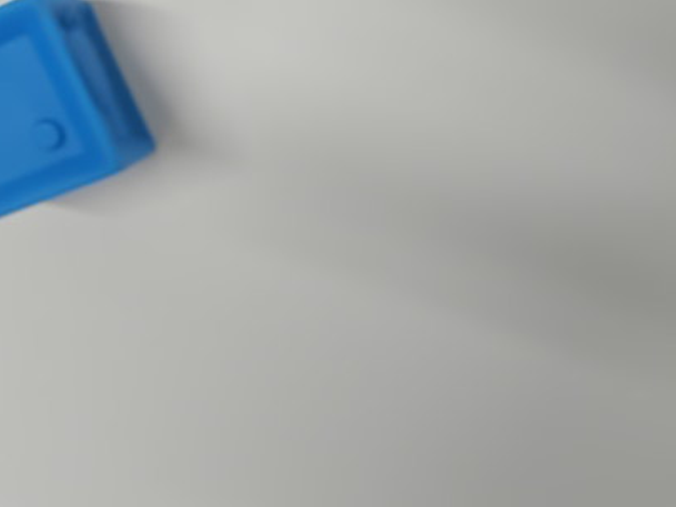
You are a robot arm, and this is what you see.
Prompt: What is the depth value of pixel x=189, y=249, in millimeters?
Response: ~315mm

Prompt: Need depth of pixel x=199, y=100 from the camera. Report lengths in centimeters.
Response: ~30.4cm

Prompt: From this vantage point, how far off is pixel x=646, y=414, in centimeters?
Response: ~32.9cm

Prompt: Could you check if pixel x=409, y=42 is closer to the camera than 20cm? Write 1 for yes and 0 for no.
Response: 0

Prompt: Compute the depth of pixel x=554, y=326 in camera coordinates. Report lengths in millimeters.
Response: ~322mm

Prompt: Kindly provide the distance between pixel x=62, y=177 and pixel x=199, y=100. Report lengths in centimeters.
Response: ~6.5cm

